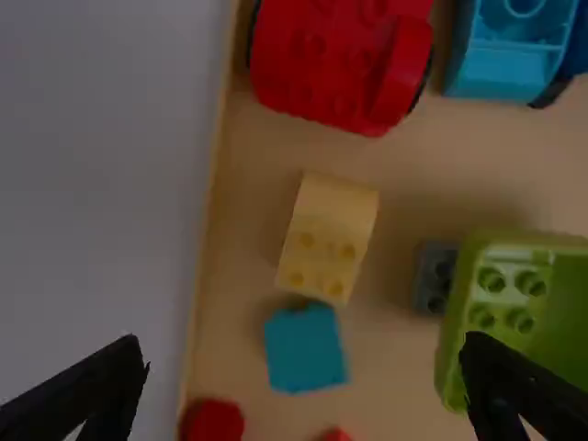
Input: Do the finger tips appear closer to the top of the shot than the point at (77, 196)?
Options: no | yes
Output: no
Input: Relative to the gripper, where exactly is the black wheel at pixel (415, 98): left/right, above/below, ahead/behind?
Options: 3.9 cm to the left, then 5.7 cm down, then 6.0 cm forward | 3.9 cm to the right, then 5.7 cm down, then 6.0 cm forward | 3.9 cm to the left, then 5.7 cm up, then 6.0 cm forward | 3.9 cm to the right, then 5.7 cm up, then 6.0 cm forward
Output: 3.9 cm to the right, then 5.7 cm up, then 6.0 cm forward
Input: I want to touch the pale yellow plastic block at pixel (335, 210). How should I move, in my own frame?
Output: 1.3 cm to the right, then 1.4 cm up, then 6.1 cm forward
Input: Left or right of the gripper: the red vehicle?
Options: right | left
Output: right
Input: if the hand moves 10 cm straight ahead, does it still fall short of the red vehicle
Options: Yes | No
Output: No
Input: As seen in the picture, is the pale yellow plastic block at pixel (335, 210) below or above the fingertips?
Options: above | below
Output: above
